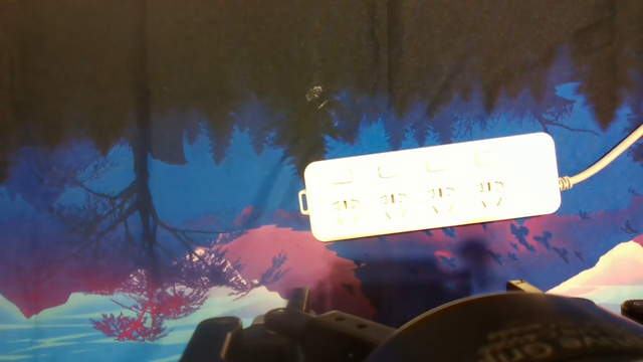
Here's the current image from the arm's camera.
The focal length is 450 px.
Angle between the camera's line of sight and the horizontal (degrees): 89 degrees
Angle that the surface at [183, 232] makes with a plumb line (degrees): 90 degrees
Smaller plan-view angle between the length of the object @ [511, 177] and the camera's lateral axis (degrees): 7 degrees
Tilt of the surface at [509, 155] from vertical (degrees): 87 degrees
